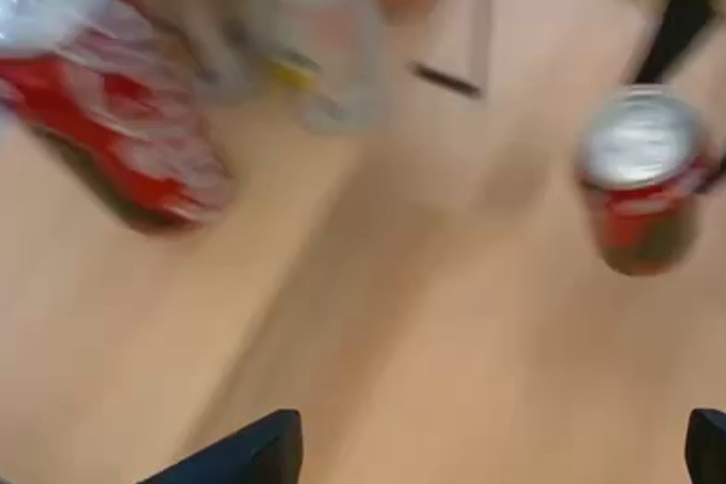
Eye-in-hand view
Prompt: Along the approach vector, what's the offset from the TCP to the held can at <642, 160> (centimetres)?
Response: 19.1 cm.

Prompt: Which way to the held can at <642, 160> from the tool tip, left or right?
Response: Right.

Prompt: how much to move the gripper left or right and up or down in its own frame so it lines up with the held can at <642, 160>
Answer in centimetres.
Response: Right 8.7 cm; up 3.6 cm.

